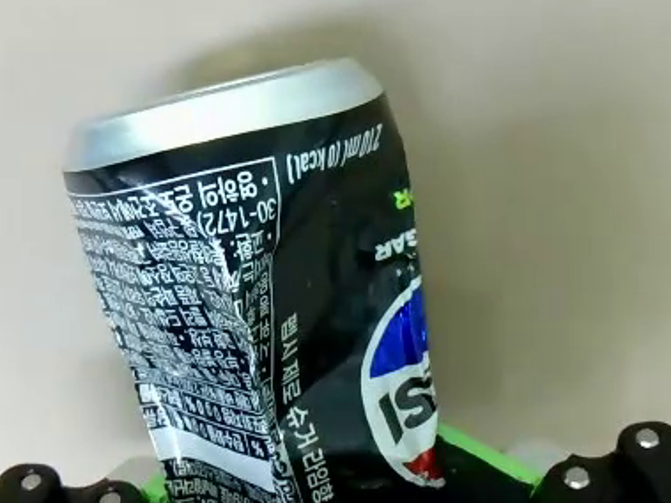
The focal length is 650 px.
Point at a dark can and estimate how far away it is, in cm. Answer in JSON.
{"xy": [243, 208], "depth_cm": 9.1}
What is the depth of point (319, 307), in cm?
9.8
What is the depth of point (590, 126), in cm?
12.2
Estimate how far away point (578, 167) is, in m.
0.12
